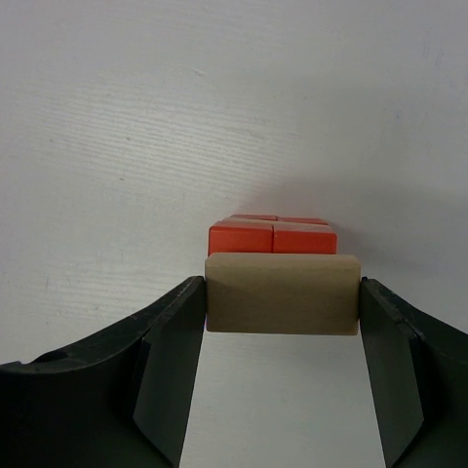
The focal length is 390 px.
| estimated depth of the pale tan oblong block at (259, 292) | 14.3 cm |
| max dimension of the pale tan oblong block at (259, 292) | 5.6 cm |
| the pale tan oblong block at (259, 292) - width | 3.0 cm |
